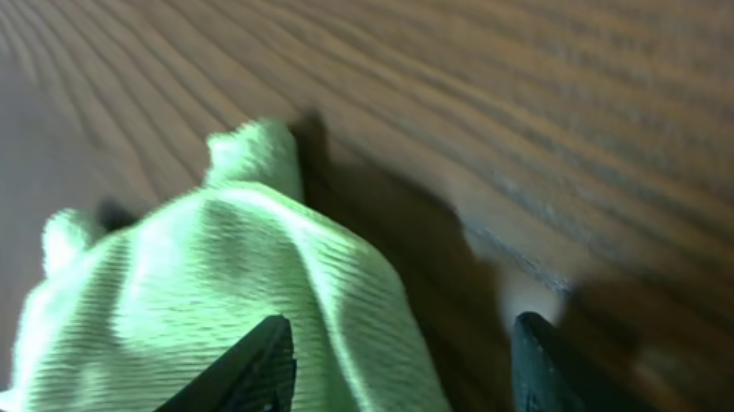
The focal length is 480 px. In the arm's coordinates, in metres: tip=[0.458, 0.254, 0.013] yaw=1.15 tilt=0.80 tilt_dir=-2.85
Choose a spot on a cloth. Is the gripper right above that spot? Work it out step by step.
Cloth: pixel (155, 292)
Where the gripper would land: (427, 340)
Gap right in the image ~ -0.072 m
Gap up in the image ~ 0.008 m
Image right, in the arm's axes = (cos(yaw), sin(yaw)) = (cos(1.15), sin(1.15)) = (0.408, 0.913)
Image up, in the arm's axes = (-sin(yaw), cos(yaw)) = (-0.913, 0.408)
Move = gap right * image right + gap up * image up = -0.072 * (0.408, 0.913) + 0.008 * (-0.913, 0.408) = (-0.037, -0.062) m
Target = tip + move = (0.458, 0.254) + (-0.037, -0.062) = (0.421, 0.192) m
Length of the move = sqrt((-0.037)**2 + (-0.062)**2) = 0.072 m
Lined up (within 0.02 m)? 0.072 >= 0.02, so no
